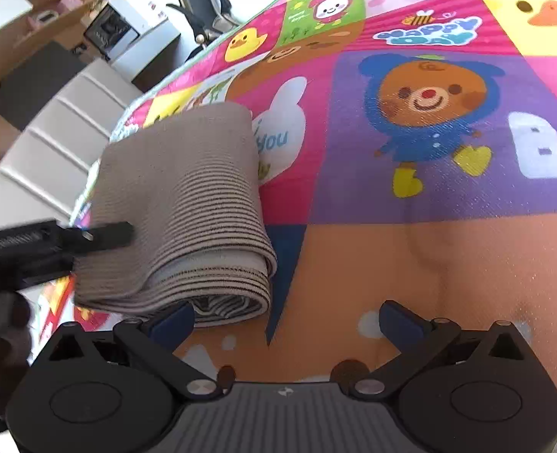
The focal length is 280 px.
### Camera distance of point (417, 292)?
around 125mm

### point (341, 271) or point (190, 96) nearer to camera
point (341, 271)

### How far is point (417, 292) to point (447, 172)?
around 70mm

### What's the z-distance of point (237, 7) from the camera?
around 1488mm

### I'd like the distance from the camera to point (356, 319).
around 137mm

